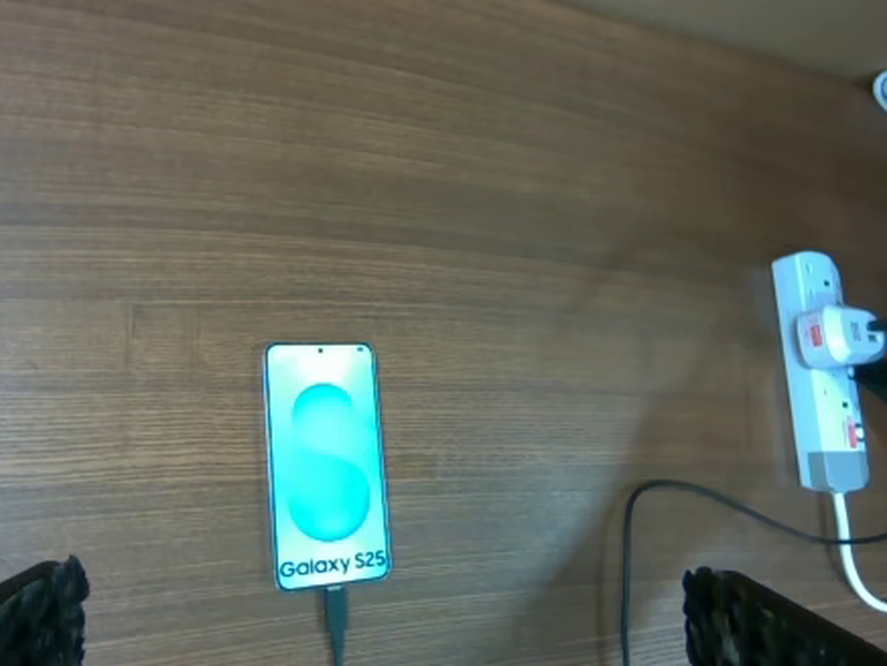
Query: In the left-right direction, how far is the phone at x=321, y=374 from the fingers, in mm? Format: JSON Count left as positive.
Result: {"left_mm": 46}
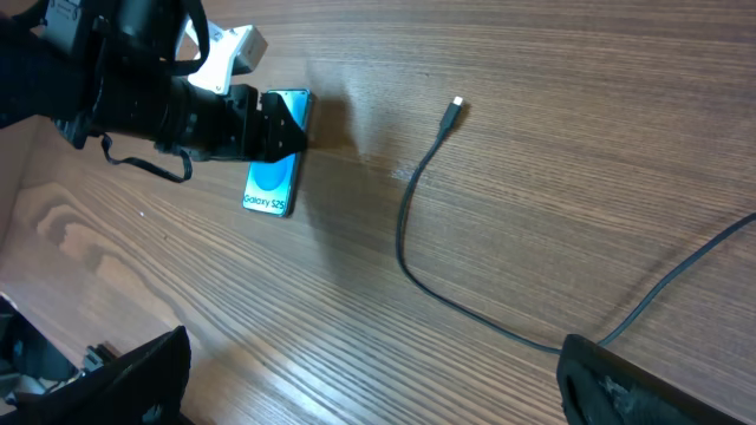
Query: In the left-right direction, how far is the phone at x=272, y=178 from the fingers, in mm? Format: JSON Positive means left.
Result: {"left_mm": 117}
